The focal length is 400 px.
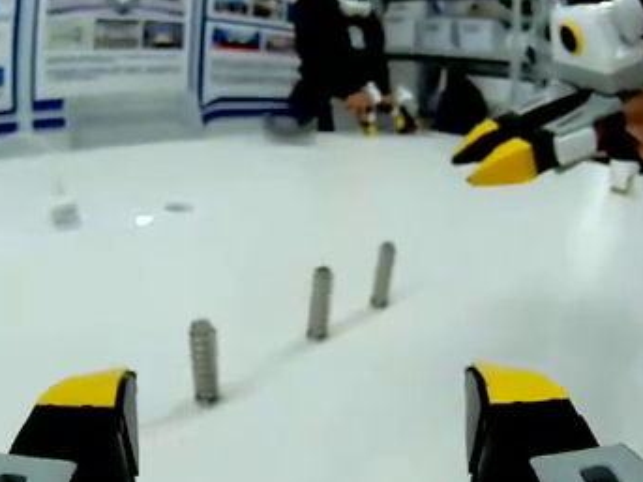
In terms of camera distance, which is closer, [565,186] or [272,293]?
[272,293]

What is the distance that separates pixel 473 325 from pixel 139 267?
0.319 meters

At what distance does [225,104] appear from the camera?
2.368 meters

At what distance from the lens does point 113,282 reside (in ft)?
1.099

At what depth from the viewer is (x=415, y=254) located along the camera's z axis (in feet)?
1.502

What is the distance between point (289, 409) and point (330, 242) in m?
0.267

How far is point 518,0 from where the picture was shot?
1798mm

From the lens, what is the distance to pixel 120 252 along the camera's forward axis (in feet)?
1.296

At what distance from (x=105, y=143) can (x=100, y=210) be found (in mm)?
592

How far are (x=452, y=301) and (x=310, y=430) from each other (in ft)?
0.666

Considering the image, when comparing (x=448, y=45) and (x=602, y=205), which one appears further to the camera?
(x=448, y=45)

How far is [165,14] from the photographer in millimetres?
1868

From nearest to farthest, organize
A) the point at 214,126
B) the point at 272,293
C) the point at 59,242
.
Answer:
the point at 272,293 → the point at 59,242 → the point at 214,126

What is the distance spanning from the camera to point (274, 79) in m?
2.551

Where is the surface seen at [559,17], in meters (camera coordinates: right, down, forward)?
(0.187, -0.160, 0.228)

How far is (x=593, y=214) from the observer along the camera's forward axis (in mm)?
664

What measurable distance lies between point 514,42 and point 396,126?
3.668ft

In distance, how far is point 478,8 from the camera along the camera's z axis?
291.1 cm

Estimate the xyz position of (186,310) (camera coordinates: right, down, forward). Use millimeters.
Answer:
(-110, 60, 314)

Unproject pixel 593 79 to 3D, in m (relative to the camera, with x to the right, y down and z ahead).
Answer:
(0.207, -0.111, 0.228)

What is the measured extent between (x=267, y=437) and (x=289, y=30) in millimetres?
2769

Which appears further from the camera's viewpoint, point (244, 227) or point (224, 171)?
point (224, 171)

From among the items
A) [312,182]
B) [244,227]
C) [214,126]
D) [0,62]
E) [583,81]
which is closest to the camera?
[583,81]
